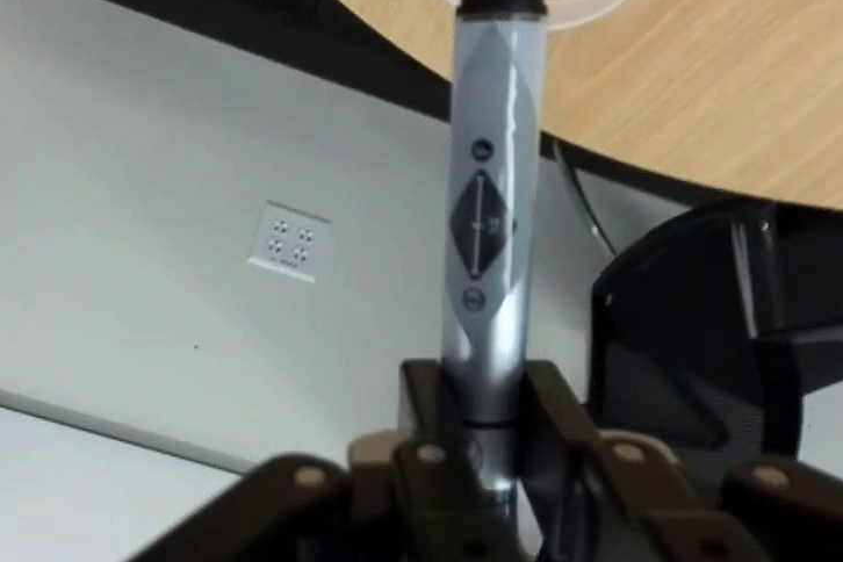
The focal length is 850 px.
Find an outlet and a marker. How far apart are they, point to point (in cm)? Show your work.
Outlet: at (289, 243), depth ≈ 139.2 cm
Marker: at (496, 182), depth ≈ 14.6 cm
Offset in the image plane ≈ 13.6 cm
Depth offset = 139.2 - 14.6 = 124.6 cm
Distance = √(offset in the image plane² + depth offset²) = √(13.6² + 124.6²) = 125.3 cm
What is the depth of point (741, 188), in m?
0.602
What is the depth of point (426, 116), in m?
1.505
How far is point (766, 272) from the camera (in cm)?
108.7
